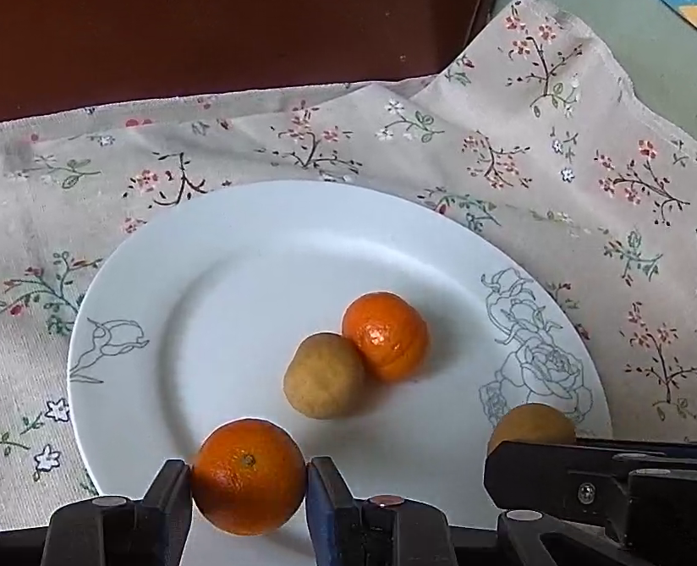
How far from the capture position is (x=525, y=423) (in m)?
0.176

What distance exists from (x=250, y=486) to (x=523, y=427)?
83mm

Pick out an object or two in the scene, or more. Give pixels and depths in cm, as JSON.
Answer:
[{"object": "small tan round fruit", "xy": [324, 376], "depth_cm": 20.0}, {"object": "small round orange tangerine", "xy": [247, 476], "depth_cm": 13.6}, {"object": "grey rose drawing", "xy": [539, 363], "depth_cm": 25.1}]

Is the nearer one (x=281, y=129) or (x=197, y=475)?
(x=197, y=475)

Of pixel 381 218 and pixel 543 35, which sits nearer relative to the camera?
pixel 381 218

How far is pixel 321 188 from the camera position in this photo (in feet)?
0.941

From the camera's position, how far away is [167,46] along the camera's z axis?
0.292 metres

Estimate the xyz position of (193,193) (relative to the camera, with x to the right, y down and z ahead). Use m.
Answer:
(-0.068, -0.040, 0.273)

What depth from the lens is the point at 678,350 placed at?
30.2cm

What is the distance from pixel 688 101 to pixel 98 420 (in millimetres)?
321

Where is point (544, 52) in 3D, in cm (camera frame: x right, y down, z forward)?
(11.6, -13.3, 33.7)

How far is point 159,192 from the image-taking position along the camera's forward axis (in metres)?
0.269

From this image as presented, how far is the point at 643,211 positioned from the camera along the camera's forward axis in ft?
1.098

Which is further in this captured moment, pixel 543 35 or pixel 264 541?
pixel 543 35

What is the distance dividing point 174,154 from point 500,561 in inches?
9.56

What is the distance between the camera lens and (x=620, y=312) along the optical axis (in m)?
0.310

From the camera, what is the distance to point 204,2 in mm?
285

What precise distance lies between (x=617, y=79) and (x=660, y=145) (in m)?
0.047
